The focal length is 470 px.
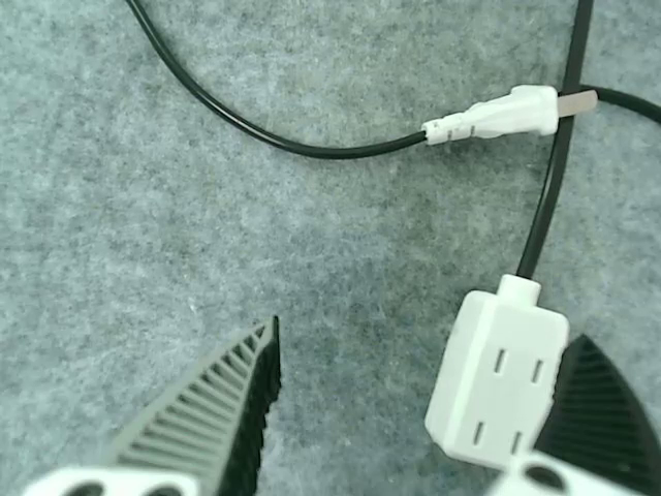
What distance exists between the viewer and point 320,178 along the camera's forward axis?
0.486 ft

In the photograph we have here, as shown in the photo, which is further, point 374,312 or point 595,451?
point 374,312

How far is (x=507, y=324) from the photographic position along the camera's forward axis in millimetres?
131

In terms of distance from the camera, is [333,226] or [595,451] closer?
[595,451]

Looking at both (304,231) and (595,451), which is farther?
(304,231)

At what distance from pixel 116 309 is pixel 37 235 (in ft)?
0.11

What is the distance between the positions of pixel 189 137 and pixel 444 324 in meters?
0.10

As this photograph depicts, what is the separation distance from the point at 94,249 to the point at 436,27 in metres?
0.13

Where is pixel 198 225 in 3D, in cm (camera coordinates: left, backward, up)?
(3.8, -14.6, 0.6)

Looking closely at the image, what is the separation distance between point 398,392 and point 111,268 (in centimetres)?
10.0

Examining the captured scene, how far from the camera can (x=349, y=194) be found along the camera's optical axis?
14.9 cm

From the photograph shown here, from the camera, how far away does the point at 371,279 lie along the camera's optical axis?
15.1cm

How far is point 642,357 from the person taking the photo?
0.16m

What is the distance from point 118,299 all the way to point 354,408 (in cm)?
8.3

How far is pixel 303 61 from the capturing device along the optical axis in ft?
0.49

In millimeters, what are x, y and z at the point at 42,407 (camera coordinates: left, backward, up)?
(89, -150, -52)

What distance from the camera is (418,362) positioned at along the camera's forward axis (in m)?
0.15

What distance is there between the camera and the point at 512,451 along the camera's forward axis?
134 millimetres

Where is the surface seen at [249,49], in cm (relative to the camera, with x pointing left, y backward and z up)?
(2.3, -14.9, 6.2)

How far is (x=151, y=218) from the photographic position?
145 mm

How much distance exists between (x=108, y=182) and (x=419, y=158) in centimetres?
9.7
